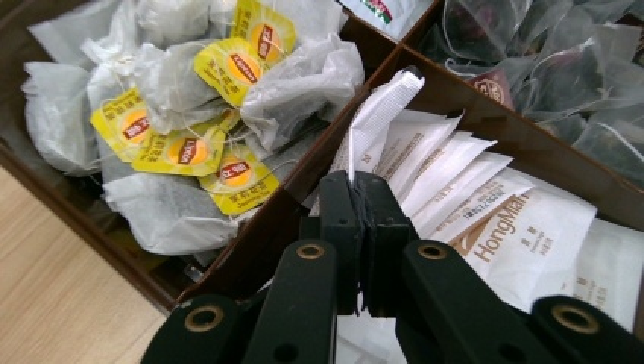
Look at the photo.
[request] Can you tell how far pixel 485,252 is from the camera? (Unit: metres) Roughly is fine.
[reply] 0.12 m.
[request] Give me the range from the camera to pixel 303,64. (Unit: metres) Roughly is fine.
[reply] 0.13 m.
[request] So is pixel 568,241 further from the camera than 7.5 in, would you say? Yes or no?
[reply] No.
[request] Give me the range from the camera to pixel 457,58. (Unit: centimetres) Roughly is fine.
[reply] 16 cm.
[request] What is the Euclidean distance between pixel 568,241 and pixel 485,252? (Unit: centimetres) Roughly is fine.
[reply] 3 cm.
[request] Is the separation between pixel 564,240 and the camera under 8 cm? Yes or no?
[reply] No.
